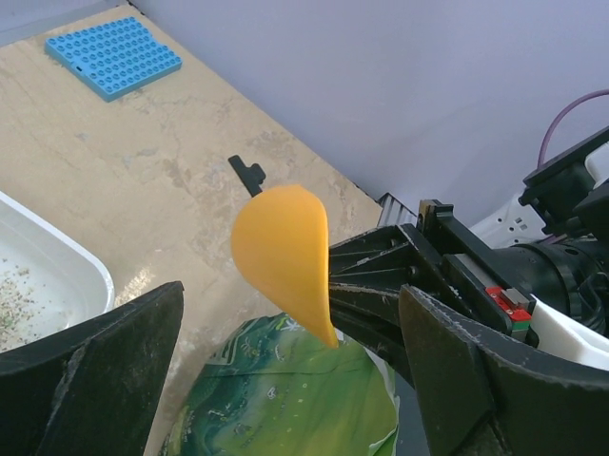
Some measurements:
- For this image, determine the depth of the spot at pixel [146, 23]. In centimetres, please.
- It's 76.3 centimeters away.
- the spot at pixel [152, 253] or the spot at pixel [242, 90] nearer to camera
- The spot at pixel [152, 253] sits closer.
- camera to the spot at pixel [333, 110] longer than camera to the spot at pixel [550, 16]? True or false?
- true
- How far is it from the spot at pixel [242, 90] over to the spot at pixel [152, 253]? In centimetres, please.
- Roughly 48.5 centimeters in a straight line.
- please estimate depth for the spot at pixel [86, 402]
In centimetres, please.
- Its depth is about 8.3 centimeters.
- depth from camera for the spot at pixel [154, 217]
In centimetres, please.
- Around 56.1 centimeters.
